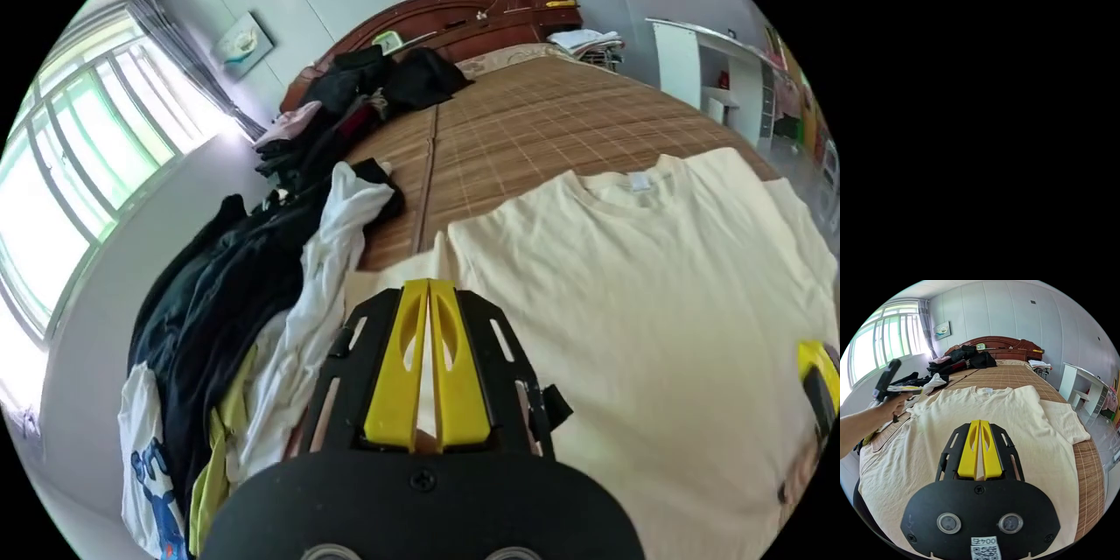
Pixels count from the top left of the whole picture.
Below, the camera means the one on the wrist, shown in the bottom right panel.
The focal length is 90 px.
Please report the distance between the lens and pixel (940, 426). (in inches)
10.7
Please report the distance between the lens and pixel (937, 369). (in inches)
41.0
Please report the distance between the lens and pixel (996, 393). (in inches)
16.4
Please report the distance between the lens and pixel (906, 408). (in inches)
16.8
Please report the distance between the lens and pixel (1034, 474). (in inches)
5.1
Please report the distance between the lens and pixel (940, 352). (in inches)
72.5
